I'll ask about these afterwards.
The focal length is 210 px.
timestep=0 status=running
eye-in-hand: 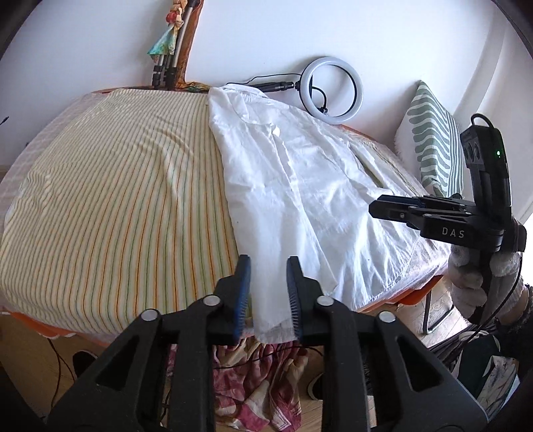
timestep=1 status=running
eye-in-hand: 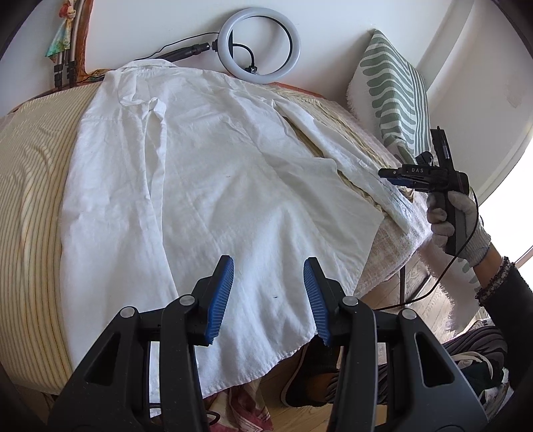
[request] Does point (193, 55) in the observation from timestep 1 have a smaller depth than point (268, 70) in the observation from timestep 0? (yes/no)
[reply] Yes
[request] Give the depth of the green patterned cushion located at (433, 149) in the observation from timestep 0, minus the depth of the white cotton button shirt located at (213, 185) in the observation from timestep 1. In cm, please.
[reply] 42.2
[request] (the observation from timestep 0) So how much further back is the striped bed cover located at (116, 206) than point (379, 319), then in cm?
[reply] 12.0
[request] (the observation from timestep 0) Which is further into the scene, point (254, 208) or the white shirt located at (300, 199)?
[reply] white shirt located at (300, 199)
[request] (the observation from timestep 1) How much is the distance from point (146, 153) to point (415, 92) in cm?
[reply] 109.4
